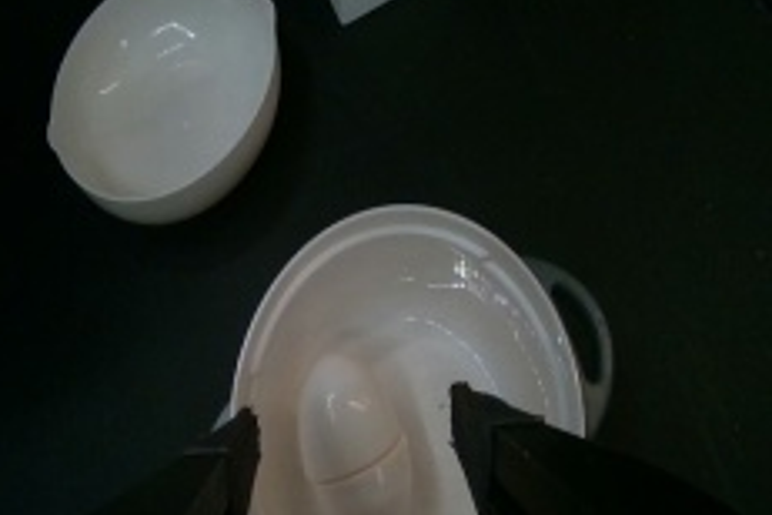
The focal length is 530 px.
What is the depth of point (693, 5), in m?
0.261
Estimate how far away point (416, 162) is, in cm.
25.8
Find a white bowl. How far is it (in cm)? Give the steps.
Pixel: (165, 91)
Opposite edges: (94, 12), (250, 168)
Apparent span = sqrt((250 - 94)**2 + (168 - 12)**2) = 221 px
True span ~ 11.4 cm
Distance = focal length * true span / apparent span = 530 * 11.4 / 221 = 27.3 cm
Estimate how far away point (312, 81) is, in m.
0.277
